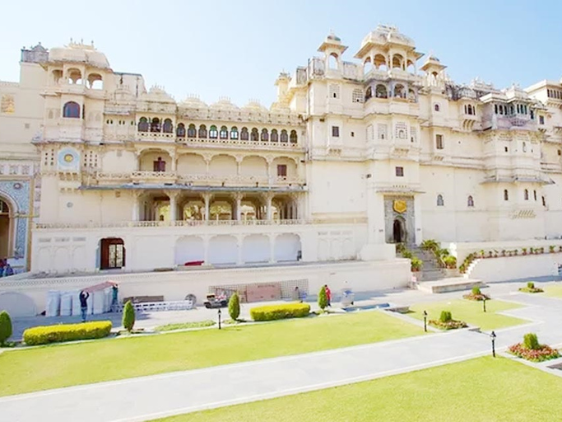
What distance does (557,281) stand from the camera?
95.1ft

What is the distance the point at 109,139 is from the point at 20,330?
18.5 metres

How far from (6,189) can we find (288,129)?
2554 centimetres

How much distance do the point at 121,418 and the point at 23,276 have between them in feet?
67.0

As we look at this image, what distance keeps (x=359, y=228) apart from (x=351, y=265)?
275 inches

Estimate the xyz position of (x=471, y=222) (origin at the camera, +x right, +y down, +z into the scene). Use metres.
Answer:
(21.50, 1.26, 39.45)

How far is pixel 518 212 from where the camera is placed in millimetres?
38895

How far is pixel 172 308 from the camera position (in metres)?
20.7

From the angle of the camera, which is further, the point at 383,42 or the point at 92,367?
the point at 383,42

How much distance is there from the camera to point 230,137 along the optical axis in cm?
3347

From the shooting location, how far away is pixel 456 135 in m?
39.8

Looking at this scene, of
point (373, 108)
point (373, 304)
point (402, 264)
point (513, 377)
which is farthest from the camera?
point (373, 108)

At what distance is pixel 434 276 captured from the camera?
1170 inches

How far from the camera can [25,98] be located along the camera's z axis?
2978 cm

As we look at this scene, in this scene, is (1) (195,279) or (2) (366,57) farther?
(2) (366,57)

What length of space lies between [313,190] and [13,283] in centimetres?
2377

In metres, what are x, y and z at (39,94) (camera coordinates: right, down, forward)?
(-21.36, -10.28, 29.99)

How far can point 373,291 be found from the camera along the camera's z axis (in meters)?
26.9

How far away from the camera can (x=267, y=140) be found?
3439 centimetres

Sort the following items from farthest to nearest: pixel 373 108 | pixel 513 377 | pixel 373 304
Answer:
pixel 373 108, pixel 373 304, pixel 513 377

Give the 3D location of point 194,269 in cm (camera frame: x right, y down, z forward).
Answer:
(-656, 440, 2600)

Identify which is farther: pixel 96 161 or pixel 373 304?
pixel 96 161

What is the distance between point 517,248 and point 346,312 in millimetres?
23538
